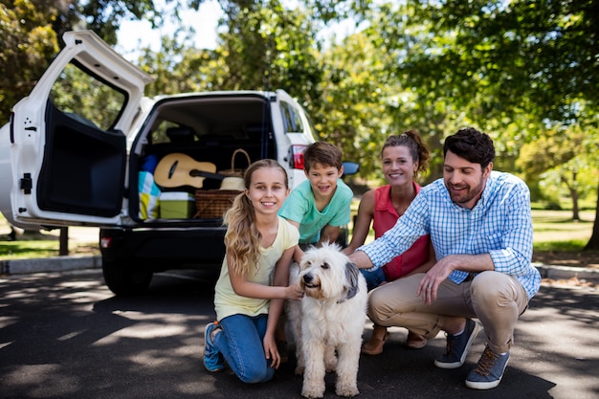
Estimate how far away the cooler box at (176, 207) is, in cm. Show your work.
Edges: (158, 205), (194, 205)
Physical size: about 37.8 cm
Size in pixels = 194 - 158 = 36 px
Focal length: about 530 px
Distance = focal length * physical size / size in pixels = 530 * 37.8 / 36 = 556.5 cm
